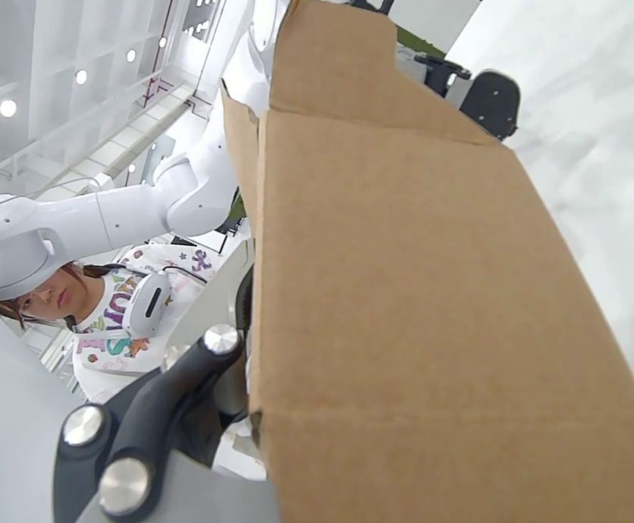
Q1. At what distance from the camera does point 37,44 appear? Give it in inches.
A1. It's 137.3 inches away.

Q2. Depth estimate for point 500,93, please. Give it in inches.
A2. Estimated at 9.5 inches.

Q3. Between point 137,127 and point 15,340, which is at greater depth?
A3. I think point 137,127.

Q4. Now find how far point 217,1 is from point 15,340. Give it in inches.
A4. Looks like 228.1 inches.

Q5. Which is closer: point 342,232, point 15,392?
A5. The closer one is point 342,232.

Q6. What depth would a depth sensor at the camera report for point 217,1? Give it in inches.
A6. 182.6 inches or so.

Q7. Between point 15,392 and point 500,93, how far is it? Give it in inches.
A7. 20.2 inches or so.

